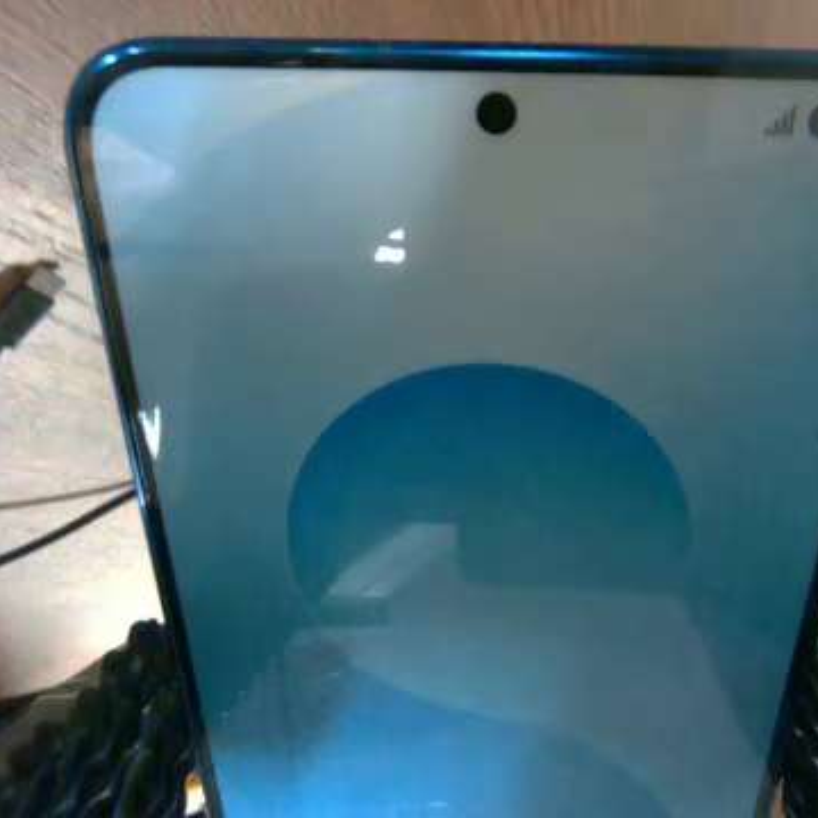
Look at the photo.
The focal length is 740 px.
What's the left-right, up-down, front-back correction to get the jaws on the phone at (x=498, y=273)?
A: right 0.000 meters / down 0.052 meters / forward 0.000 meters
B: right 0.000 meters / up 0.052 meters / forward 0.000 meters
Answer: B
